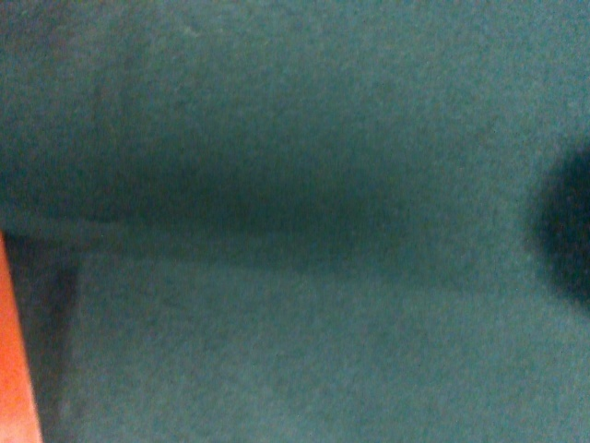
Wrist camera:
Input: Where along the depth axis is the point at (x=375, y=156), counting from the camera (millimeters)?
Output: 183 millimeters from the camera.
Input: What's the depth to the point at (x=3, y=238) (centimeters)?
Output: The camera is 18.4 centimeters from the point at (x=3, y=238).
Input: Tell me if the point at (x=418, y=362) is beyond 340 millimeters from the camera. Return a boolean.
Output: false
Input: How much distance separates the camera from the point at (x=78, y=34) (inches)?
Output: Looks like 7.2 inches.
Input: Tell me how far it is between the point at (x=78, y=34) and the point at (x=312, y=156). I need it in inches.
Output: They're about 3.4 inches apart.
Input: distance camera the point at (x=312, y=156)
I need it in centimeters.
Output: That's 18.3 centimeters.
